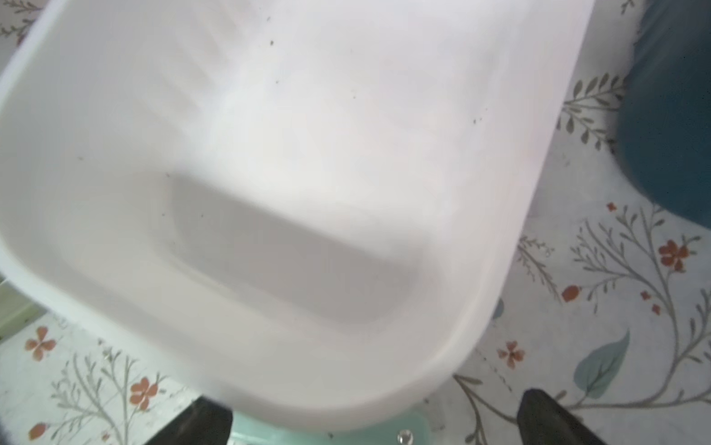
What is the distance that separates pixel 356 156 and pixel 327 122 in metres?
0.02

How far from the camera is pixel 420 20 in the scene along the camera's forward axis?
171 mm

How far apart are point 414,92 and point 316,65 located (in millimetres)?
55

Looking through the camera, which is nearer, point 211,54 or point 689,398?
point 689,398

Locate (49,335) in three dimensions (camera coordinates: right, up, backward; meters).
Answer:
(-0.149, -0.052, -0.157)

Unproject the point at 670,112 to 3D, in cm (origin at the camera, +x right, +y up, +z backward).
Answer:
(11.6, 3.8, -10.6)

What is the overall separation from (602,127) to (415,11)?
0.12m

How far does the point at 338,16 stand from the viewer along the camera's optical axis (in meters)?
0.18

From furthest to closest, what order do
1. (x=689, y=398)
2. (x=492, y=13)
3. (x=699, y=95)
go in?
(x=492, y=13) → (x=689, y=398) → (x=699, y=95)

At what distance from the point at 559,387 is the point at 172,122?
8.54 inches

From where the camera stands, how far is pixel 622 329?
127mm

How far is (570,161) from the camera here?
146mm

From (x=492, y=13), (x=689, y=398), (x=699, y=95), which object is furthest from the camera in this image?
(x=492, y=13)

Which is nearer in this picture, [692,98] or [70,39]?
[692,98]

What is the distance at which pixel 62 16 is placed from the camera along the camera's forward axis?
11.8 cm

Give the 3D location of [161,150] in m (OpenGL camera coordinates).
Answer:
(-0.096, 0.033, -0.160)

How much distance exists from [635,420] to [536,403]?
8.2 centimetres

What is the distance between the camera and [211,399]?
3.44 inches

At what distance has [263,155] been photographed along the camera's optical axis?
16.4 cm

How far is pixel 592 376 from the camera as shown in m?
0.12

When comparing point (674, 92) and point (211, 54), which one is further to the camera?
point (211, 54)

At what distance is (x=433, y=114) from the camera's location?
0.521 ft

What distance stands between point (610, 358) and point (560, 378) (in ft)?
0.08
